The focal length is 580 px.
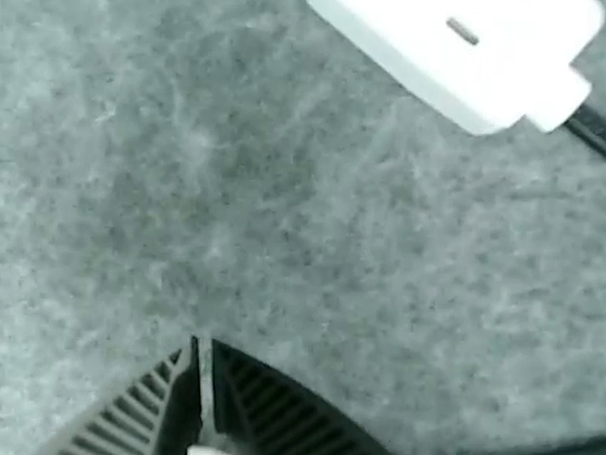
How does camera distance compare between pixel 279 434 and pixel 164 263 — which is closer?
pixel 279 434

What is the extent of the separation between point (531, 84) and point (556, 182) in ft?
0.10

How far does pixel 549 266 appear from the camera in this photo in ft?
0.43

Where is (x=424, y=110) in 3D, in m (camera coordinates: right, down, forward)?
(0.026, -0.025, 0.130)

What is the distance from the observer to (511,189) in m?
0.13

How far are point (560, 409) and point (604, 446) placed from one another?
0.51 inches

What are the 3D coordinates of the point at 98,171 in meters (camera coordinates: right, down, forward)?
(-0.048, -0.013, 0.136)

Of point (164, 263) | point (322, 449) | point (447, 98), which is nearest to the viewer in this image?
point (322, 449)

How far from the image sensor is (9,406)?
144 millimetres

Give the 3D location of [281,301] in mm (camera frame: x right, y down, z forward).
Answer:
(-5, 17, 136)

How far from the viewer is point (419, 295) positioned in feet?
0.44

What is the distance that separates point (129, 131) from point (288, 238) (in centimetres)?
4.5

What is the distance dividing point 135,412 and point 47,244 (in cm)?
6.1

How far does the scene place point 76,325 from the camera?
140 mm

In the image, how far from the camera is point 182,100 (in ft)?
0.44

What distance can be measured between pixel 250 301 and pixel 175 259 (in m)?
0.02

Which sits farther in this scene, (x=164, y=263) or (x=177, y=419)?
(x=164, y=263)

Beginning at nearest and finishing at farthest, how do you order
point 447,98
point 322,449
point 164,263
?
point 322,449, point 447,98, point 164,263

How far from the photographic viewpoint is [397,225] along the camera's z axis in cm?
13.3

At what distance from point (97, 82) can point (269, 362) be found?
0.08 meters

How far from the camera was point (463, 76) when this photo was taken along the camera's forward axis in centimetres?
10.8

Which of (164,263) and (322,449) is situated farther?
(164,263)

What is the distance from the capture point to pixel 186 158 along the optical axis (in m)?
0.14
